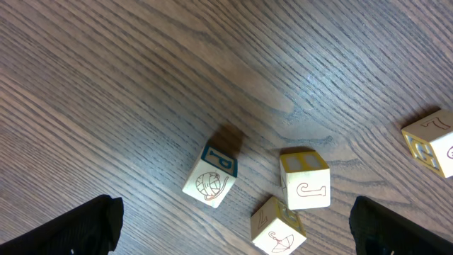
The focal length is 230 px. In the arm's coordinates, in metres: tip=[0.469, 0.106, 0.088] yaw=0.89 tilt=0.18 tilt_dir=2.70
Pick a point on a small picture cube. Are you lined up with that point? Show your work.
Small picture cube: at (213, 176)
Spot straight below the gripper: (231, 137)
Error right in the picture ~ -0.011 m
Error up in the picture ~ -0.019 m
Picture right, in the arm's axes = (cos(yaw), sin(yaw)) = (cos(0.89), sin(0.89)) = (0.629, 0.777)
Picture up, in the arm's axes = (-sin(yaw), cos(yaw)) = (-0.777, 0.629)
Move = error right * picture right + error up * picture up = -0.011 * (0.629, 0.777) + (-0.019) * (-0.777, 0.629) = (0.008, -0.020) m
New position = tip + move = (0.469, 0.106) + (0.008, -0.020) = (0.477, 0.086) m
Distance to move = sqrt(0.008**2 + (-0.020)**2) = 0.022 m
Lined up (within 0.02 m)? 0.022 >= 0.02, so no
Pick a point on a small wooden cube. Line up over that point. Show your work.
Small wooden cube: at (304, 167)
Spot straight below the gripper: (231, 137)
Error right in the picture ~ 0.053 m
Error up in the picture ~ -0.013 m
Picture right, in the arm's axes = (cos(yaw), sin(yaw)) = (cos(0.89), sin(0.89)) = (0.629, 0.777)
Picture up, in the arm's axes = (-sin(yaw), cos(yaw)) = (-0.777, 0.629)
Move = error right * picture right + error up * picture up = 0.053 * (0.629, 0.777) + (-0.013) * (-0.777, 0.629) = (0.043, 0.033) m
New position = tip + move = (0.469, 0.106) + (0.043, 0.033) = (0.512, 0.139) m
Distance to move = sqrt(0.043**2 + 0.033**2) = 0.054 m
Lined up before moving (within 0.02 m)? 0.054 >= 0.02, so no
